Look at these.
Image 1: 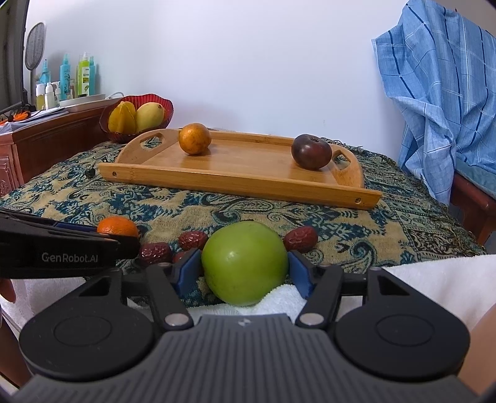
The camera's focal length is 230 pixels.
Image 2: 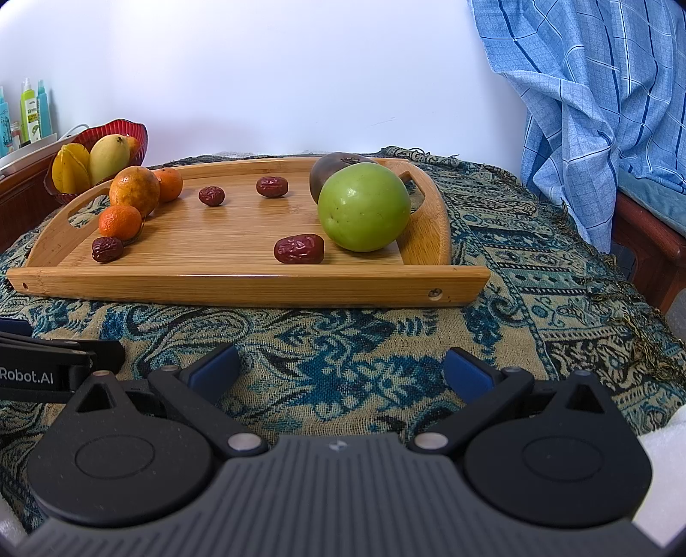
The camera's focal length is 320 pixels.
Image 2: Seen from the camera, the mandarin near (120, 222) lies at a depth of 8.3 inches.
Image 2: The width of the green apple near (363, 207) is 2.3 inches.
